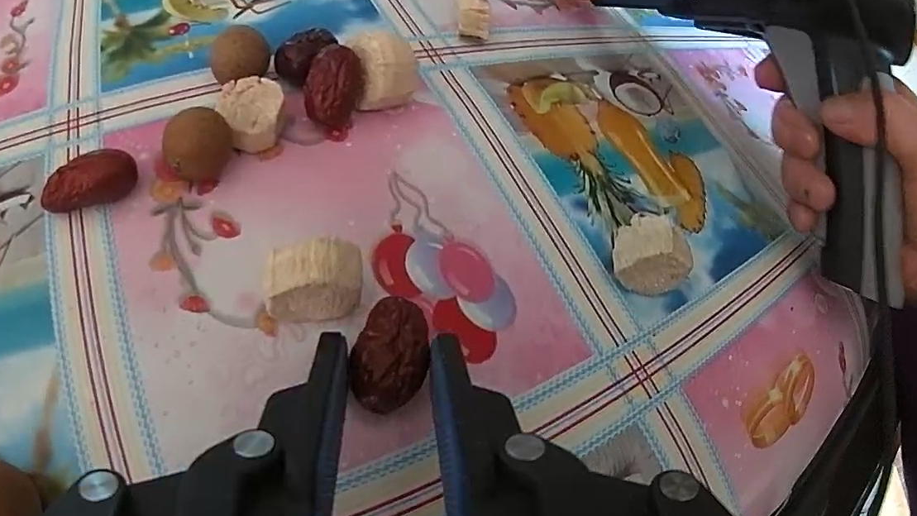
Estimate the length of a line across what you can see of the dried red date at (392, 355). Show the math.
Physical span ≈ 2.8 cm
Edges: (367, 410), (416, 305)
Apparent span = √((416 − 367)² + (410 − 305)²) = 116 px
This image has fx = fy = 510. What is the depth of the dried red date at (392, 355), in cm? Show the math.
Distance = focal length × physical span / apparent span = 510 × 2.8 / 116 = 12.3 cm
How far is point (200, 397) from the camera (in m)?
0.116
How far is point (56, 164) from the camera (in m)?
0.144
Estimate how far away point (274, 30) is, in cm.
19.7
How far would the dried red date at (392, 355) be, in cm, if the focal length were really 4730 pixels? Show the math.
Distance = focal length × physical span / apparent span = 4730 × 2.8 / 116 = 114.2 cm
